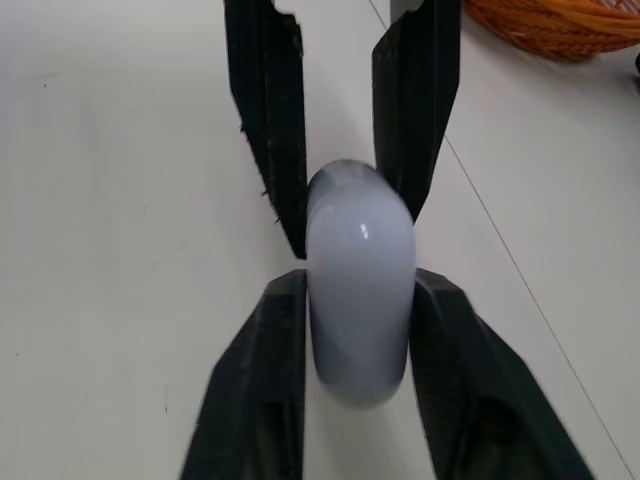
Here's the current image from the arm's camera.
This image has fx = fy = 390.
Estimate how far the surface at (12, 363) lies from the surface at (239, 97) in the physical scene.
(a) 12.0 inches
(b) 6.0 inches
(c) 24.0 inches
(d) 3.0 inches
b
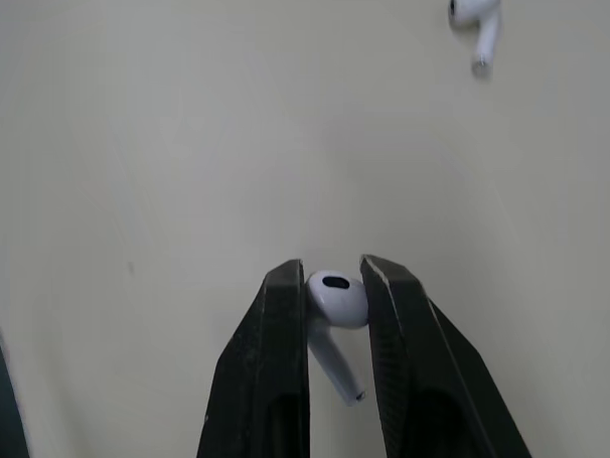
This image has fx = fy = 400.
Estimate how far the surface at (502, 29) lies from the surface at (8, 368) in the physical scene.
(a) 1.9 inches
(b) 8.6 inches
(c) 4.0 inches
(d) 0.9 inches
b
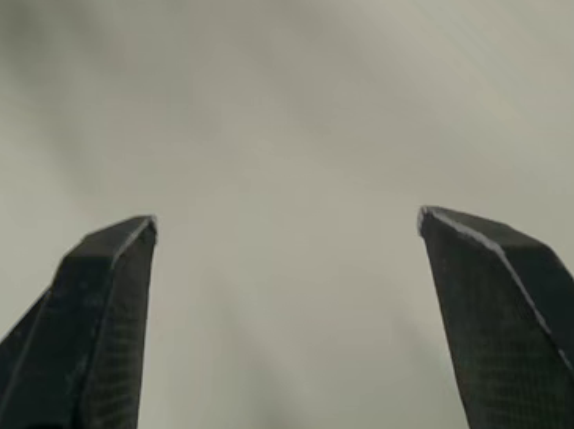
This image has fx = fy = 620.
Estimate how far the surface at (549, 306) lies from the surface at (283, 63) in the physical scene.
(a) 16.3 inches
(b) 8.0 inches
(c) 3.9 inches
b
